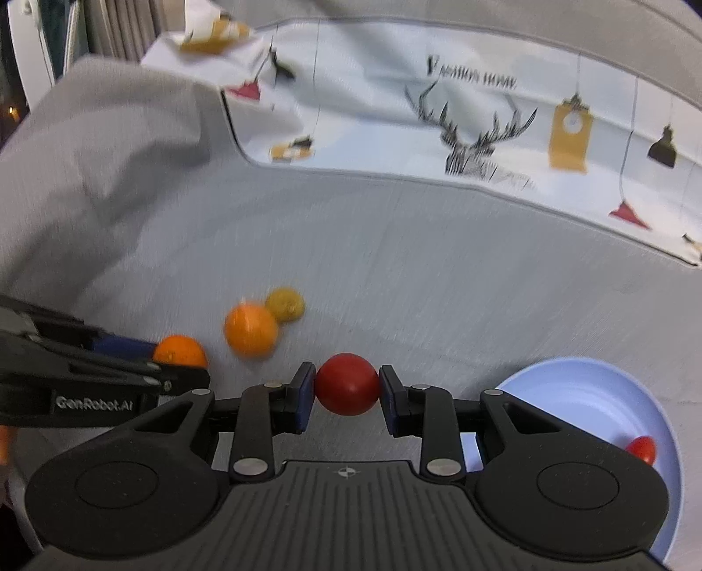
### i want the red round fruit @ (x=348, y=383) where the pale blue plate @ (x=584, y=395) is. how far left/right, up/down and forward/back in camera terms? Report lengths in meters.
Right by 0.170 m, then down by 0.037 m, then forward by 0.055 m.

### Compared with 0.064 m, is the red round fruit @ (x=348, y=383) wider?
No.

